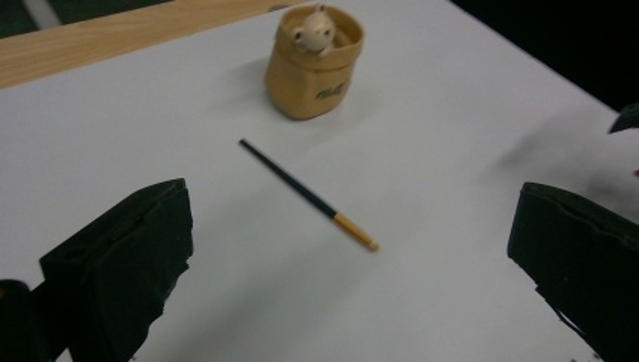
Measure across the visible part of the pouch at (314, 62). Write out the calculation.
Physical size: about 7.1 cm
Edge pixels: (274, 52), (351, 73)
Size in the image = sqrt((351 - 274)^2 + (73 - 52)^2) = 80 px
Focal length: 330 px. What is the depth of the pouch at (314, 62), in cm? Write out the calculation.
Distance = focal length * physical size / size in the image = 330 * 7.1 / 80 = 29.3 cm
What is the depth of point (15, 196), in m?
0.23
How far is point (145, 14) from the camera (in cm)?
39.5
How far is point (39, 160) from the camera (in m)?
0.25
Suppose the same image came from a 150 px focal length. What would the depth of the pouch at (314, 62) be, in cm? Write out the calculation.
Distance = focal length * physical size / size in the image = 150 * 7.1 / 80 = 13.3 cm
